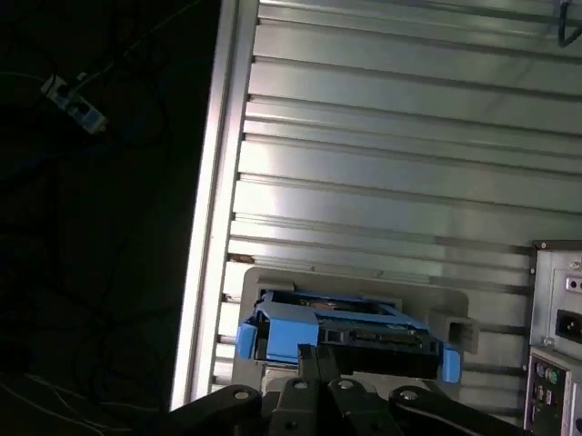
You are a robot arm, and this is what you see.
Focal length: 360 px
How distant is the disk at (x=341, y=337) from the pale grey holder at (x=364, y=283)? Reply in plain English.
Best guess: 6.2in.
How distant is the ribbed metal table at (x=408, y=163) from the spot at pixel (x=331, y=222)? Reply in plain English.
Best guess: 3.8in.
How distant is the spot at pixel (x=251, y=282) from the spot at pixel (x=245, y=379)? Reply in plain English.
Best guess: 3.6in.
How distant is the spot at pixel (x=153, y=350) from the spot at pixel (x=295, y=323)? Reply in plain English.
Best guess: 44.9in.
